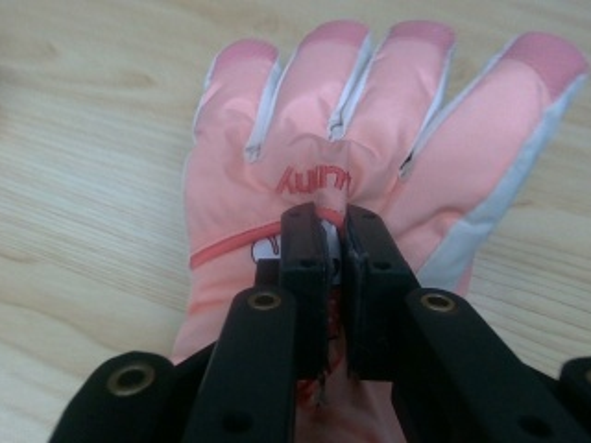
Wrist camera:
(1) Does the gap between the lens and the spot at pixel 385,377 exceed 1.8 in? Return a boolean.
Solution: true
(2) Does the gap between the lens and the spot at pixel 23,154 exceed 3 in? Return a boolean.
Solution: true
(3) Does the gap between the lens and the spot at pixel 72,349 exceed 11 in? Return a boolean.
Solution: false
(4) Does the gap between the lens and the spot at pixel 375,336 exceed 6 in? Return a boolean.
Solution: false
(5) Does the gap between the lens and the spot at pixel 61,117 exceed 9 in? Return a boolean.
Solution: false
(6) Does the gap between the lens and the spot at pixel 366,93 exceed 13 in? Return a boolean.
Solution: false
